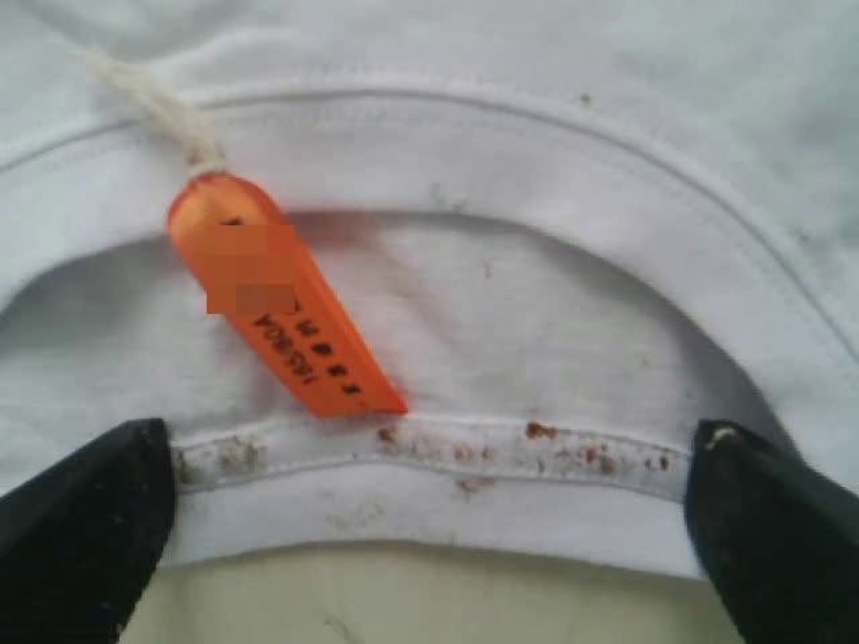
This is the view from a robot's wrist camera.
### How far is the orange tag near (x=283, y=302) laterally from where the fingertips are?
Left 1.0 in

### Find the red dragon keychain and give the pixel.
No red dragon keychain in view

